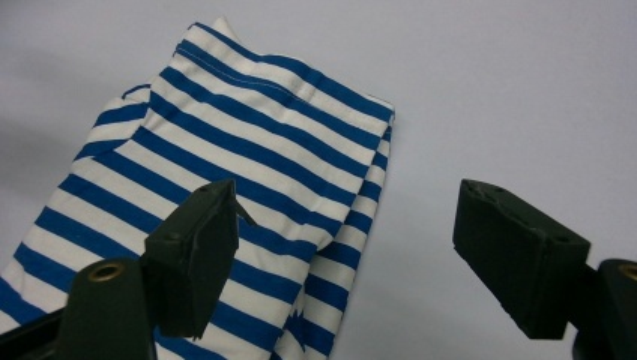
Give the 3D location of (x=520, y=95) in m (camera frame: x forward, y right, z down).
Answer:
(0.212, 0.132, -0.055)

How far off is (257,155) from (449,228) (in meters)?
0.11

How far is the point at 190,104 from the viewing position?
0.18 meters

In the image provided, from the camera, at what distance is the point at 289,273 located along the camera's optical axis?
0.442ft

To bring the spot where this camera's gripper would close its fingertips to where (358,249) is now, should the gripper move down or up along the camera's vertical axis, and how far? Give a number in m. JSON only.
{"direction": "down", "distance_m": 0.028}

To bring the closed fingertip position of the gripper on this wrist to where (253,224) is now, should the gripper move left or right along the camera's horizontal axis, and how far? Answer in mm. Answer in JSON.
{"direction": "left", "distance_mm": 38}

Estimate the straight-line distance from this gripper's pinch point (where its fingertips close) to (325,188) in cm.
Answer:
5.3

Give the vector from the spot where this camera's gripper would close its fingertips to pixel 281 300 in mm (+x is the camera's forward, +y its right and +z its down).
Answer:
(17, -23, 42)

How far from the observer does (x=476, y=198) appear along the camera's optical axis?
82mm

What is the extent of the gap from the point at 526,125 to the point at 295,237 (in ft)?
0.53

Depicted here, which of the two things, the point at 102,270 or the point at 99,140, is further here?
the point at 99,140

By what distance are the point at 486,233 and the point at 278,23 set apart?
22.6 centimetres

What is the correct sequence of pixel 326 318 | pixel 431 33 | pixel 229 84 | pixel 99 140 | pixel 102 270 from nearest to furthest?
pixel 102 270
pixel 326 318
pixel 99 140
pixel 229 84
pixel 431 33

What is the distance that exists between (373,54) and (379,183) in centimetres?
10.6

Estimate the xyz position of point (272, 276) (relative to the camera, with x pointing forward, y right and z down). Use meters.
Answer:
(0.136, -0.019, 0.041)

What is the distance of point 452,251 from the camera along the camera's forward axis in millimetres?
163

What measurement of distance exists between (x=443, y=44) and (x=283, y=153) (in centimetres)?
15.5

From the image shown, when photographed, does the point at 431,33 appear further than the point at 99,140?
Yes

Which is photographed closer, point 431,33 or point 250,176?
point 250,176

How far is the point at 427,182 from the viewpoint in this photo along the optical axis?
0.18 meters

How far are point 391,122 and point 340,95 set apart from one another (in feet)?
0.11

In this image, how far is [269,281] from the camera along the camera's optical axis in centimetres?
13.5

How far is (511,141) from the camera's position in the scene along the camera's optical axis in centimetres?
19.4

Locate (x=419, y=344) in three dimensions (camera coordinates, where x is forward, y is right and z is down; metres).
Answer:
(0.143, 0.045, 0.073)

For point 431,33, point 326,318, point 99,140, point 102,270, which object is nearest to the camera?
point 102,270

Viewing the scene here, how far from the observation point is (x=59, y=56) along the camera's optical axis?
0.766 feet

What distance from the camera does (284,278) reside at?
5.27 inches
